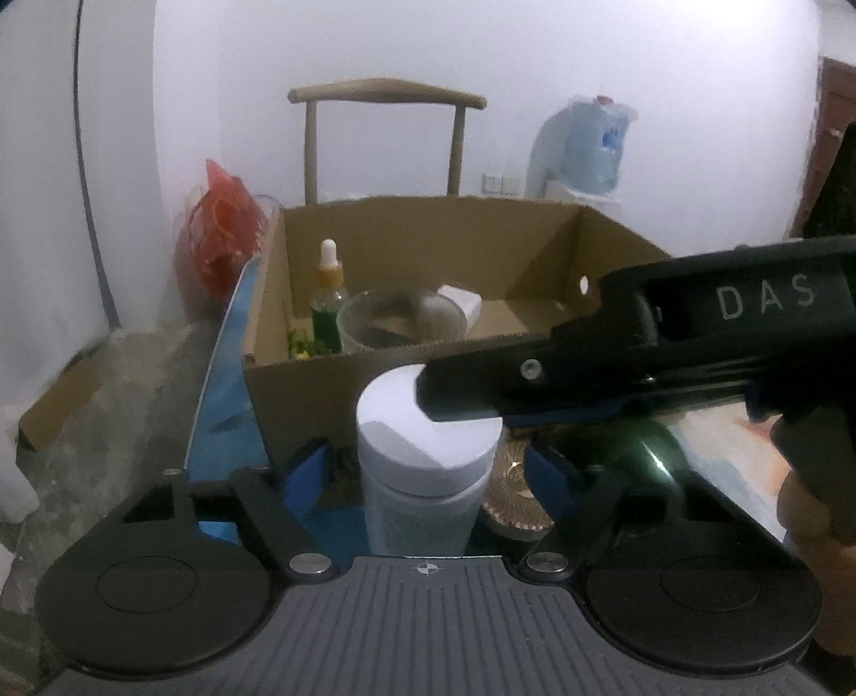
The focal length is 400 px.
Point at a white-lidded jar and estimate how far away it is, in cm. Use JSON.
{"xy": [426, 472], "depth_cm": 11.5}
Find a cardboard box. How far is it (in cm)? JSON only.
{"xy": [524, 255], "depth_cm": 38.4}
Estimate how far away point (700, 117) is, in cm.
140.3
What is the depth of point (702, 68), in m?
1.228
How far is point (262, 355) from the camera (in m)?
0.160
